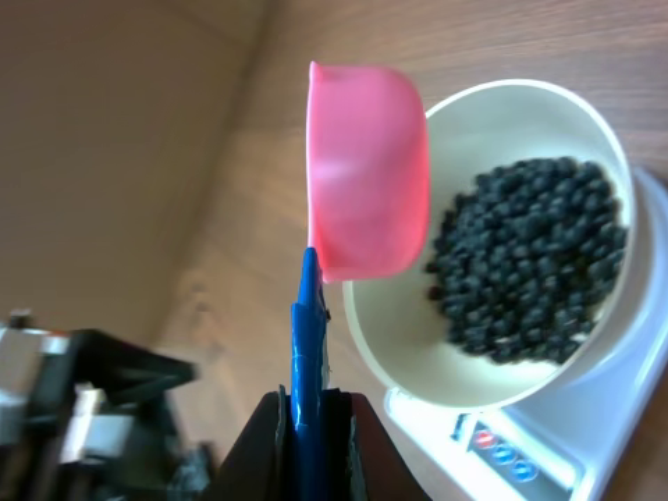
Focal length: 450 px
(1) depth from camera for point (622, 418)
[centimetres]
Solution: 22.4cm
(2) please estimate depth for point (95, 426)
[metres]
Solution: 0.297m
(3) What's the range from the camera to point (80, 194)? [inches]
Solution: 33.1in
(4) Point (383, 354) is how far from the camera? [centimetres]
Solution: 26.4cm
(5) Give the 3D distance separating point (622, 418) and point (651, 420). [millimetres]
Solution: 21mm
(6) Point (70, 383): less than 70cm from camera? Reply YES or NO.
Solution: YES
